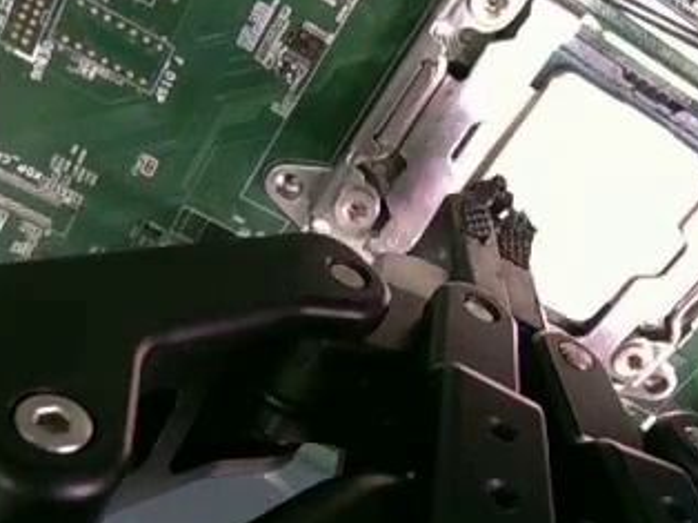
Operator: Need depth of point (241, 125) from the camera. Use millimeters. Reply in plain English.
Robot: In camera coordinates, point (241, 125) has a depth of 169 millimeters.
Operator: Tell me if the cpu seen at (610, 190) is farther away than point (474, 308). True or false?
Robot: True
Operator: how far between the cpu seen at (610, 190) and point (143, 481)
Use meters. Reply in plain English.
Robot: The straight-line distance between the cpu seen at (610, 190) and point (143, 481) is 0.106 meters.
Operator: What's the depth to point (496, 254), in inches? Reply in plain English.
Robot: Looking through the camera, point (496, 254) is about 5.8 inches away.
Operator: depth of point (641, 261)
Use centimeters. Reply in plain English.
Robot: In camera coordinates, point (641, 261) has a depth of 17.3 centimeters.
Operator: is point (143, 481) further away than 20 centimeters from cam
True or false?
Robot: False
